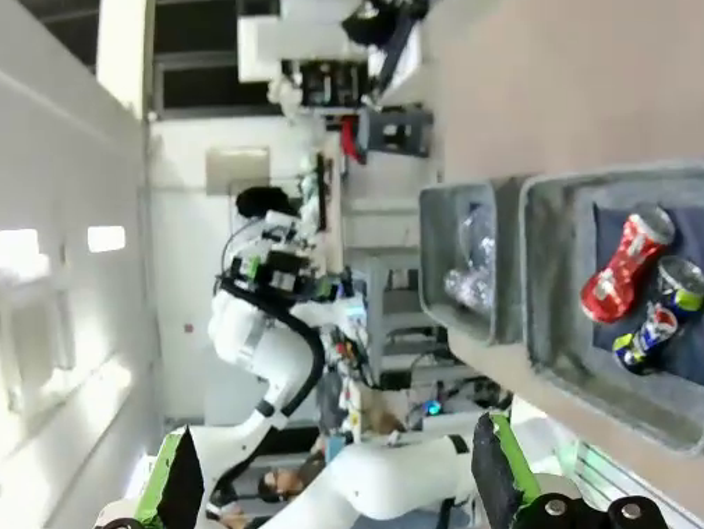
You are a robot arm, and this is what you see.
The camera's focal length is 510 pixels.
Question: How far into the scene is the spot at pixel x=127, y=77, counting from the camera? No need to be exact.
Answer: 5.1 meters

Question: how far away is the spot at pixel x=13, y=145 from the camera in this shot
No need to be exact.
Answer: 2.5 meters

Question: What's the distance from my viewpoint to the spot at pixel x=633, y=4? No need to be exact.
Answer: 0.4 meters

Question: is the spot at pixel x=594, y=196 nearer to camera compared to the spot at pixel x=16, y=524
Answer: yes

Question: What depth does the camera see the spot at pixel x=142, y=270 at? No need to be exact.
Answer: 5.2 meters

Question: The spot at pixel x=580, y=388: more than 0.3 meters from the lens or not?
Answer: yes

